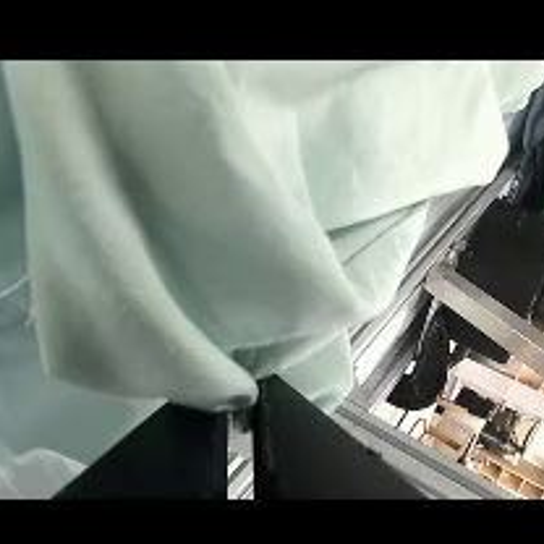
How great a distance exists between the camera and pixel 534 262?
0.530 meters

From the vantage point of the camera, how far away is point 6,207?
13.6 centimetres

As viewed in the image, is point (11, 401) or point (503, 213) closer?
point (11, 401)

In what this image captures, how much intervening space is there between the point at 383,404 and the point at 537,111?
1.016 feet

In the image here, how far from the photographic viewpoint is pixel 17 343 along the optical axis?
0.518 ft

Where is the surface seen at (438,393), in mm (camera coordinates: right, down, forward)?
(168, 123, 637)

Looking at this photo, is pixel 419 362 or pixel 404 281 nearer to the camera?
pixel 404 281

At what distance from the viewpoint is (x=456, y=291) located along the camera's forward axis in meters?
0.499

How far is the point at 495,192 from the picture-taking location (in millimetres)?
571

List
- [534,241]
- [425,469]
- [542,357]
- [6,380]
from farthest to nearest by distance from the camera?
[534,241], [542,357], [425,469], [6,380]

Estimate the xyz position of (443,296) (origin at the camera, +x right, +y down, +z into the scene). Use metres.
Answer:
(0.137, 0.020, 0.508)

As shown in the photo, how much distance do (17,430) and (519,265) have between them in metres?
0.458

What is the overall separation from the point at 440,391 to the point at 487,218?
18.3 centimetres

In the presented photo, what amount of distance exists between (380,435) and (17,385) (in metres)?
0.255

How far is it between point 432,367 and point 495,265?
5.48 inches

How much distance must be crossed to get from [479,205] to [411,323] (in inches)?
4.73

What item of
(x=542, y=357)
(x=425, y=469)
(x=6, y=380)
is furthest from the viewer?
(x=542, y=357)

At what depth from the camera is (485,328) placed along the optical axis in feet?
1.576

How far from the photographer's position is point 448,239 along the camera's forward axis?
1.692 ft

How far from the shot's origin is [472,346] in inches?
24.38

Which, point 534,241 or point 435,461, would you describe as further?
point 534,241

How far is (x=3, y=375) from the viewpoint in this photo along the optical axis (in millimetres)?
159

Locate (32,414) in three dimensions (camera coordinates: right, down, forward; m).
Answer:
(-0.067, 0.040, 0.172)
